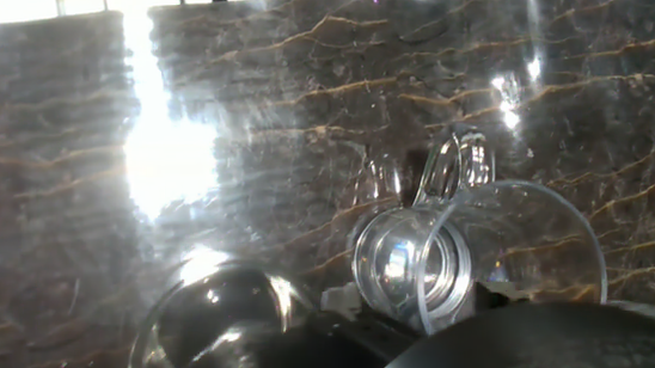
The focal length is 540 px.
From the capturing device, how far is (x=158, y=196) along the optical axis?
0.33 metres

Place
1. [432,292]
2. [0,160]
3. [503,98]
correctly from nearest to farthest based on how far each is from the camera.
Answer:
[0,160] < [432,292] < [503,98]

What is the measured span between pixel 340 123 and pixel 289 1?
87mm

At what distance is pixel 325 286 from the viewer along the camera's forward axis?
1.145 ft

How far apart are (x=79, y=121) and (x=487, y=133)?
0.27 metres

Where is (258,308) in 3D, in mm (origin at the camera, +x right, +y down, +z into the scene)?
(-40, 73, 317)

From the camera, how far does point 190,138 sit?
0.34 metres

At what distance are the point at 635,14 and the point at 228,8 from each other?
1.032 ft

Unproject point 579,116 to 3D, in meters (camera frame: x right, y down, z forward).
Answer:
(0.188, -0.050, 0.406)

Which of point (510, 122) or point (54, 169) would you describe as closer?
point (54, 169)

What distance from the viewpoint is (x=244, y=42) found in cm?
34.8

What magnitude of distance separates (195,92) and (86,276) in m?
0.13

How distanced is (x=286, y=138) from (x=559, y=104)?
208mm

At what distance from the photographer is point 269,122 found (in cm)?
34.8

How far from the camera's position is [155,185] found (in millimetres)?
327

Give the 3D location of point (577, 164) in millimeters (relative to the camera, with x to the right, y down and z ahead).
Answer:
(185, -15, 403)

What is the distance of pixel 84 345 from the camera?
0.31m

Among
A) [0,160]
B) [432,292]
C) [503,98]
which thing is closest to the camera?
[0,160]

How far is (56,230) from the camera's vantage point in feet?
1.02

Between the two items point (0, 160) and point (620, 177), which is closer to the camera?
point (0, 160)

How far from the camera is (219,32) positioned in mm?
345

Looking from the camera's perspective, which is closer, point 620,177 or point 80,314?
point 80,314

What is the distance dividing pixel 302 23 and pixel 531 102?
176 mm
